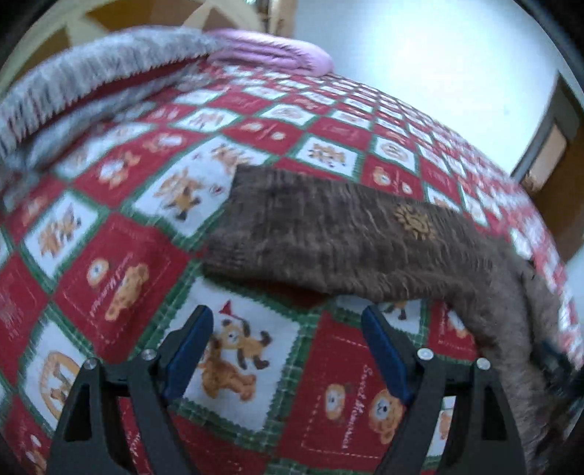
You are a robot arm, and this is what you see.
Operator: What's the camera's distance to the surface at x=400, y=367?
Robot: 6.4 centimetres
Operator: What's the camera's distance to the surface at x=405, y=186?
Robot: 27.6 centimetres
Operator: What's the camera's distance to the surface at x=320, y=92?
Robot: 51.7 centimetres
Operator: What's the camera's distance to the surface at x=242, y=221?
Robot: 16.8 centimetres
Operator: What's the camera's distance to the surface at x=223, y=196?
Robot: 18.5 centimetres
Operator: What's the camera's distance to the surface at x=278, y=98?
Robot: 39.6 centimetres
